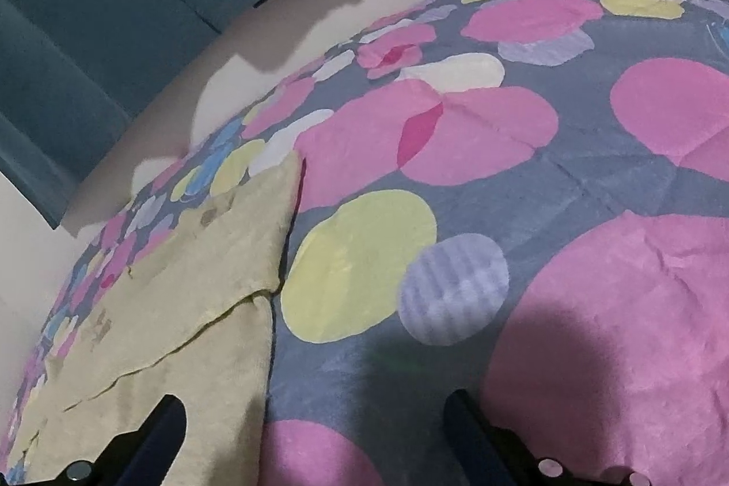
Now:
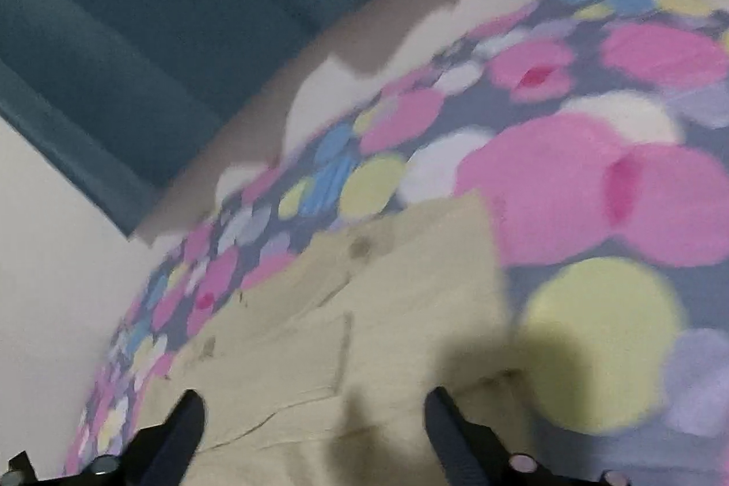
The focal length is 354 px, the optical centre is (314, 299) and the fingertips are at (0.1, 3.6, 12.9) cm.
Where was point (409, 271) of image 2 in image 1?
[229, 227]
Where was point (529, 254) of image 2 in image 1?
[317, 200]
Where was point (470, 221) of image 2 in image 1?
[281, 180]
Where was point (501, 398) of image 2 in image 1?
[252, 316]
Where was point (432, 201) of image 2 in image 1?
[268, 169]
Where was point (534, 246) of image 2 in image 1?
[324, 192]
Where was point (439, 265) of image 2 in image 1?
[248, 218]
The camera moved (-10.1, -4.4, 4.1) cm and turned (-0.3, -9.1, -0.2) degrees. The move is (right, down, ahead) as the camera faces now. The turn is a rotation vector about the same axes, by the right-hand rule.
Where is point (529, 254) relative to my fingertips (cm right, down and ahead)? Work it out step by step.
In image 1: (317, 200)
Lens distortion: too large to triangulate
Depth: about 20.1 cm
Right of the camera: about 14.2 cm
Down from the camera: about -3.0 cm
Offset = (right, down, depth) - fingertips = (14.2, -3.0, 20.1) - (0.1, 3.6, 12.9) = (14.1, -6.6, 7.2) cm
Would the fingertips close on that exact spot? no
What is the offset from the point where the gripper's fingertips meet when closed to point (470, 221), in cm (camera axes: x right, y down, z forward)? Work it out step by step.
In image 1: (281, 180)
Lens distortion: too large to triangulate
Depth: about 24.7 cm
Right of the camera: about 11.9 cm
Down from the camera: about -5.9 cm
Offset = (right, down, depth) - fingertips = (11.9, -5.9, 24.7) - (0.1, 3.6, 12.9) = (11.8, -9.5, 11.8) cm
Would the fingertips close on that exact spot? no
